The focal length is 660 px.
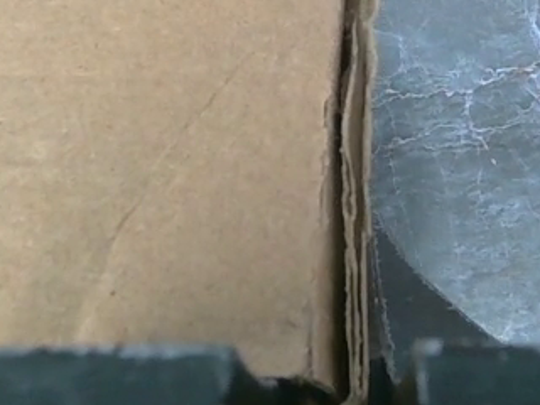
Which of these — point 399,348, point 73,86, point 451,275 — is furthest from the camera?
point 451,275

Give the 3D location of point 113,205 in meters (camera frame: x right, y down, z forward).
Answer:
(-0.019, 0.000, 0.087)

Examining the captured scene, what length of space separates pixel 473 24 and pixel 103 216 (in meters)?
0.198

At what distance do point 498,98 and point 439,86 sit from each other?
2.3cm

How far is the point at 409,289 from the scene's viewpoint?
98 mm

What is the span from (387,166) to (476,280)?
0.052 metres

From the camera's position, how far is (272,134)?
0.090 m

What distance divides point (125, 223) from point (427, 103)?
17.9 cm

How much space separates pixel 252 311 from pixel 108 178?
0.090ft

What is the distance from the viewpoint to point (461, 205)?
0.772 feet

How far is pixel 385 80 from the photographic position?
0.246 meters

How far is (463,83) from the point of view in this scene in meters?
0.241

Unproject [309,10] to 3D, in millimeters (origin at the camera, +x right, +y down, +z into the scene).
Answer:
(6, -30, 101)

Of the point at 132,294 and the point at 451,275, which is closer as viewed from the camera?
the point at 132,294

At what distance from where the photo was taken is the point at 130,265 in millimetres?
82

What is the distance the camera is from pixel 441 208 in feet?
0.776

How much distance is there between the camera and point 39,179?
9.0 centimetres

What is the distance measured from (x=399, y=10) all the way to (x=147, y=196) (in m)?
0.190

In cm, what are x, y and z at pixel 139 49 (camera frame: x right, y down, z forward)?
(-1.9, -2.3, 10.0)

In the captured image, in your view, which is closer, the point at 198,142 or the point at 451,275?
the point at 198,142

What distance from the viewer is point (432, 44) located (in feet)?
0.804

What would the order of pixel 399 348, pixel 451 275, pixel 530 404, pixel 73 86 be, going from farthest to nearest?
1. pixel 451 275
2. pixel 73 86
3. pixel 399 348
4. pixel 530 404

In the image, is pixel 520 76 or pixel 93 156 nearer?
pixel 93 156
